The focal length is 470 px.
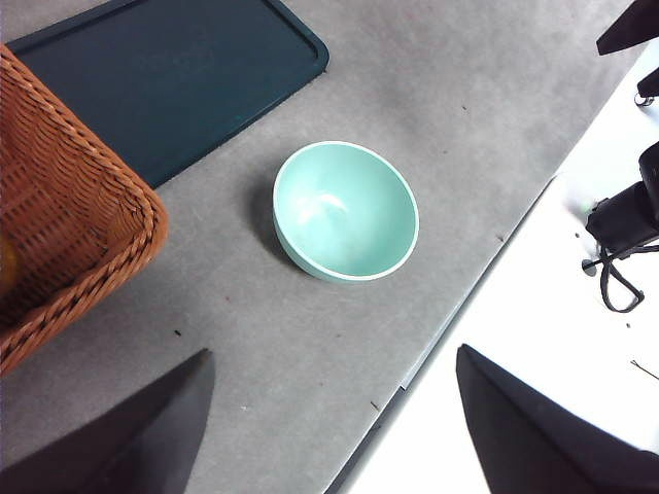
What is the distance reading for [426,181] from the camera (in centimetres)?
47.3

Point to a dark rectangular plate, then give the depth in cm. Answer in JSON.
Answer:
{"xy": [176, 72], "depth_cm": 41.8}

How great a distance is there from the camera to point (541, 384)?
421mm

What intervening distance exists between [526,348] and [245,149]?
12.31 inches

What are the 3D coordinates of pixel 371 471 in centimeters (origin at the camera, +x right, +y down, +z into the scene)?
(2.5, 16.5, 34.4)

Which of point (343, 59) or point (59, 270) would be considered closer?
point (59, 270)

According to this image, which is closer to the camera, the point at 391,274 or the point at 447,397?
the point at 447,397

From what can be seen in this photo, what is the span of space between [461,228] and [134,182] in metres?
0.302

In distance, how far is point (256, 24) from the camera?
473 millimetres

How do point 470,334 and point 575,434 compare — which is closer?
point 575,434

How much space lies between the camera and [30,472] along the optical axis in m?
0.071

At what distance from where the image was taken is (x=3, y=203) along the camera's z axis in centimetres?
32.3

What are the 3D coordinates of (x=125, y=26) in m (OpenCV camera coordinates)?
(-0.189, -0.197, 0.418)

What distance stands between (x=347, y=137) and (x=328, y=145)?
3.57 inches

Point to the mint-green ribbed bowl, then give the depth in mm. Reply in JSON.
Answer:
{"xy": [347, 211], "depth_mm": 420}

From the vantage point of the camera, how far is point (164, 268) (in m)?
0.351

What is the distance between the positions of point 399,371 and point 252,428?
0.125 meters

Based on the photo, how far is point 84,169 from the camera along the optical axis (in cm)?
30.9

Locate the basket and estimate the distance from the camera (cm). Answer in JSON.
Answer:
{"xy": [62, 197], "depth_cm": 33.4}

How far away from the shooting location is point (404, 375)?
0.383m
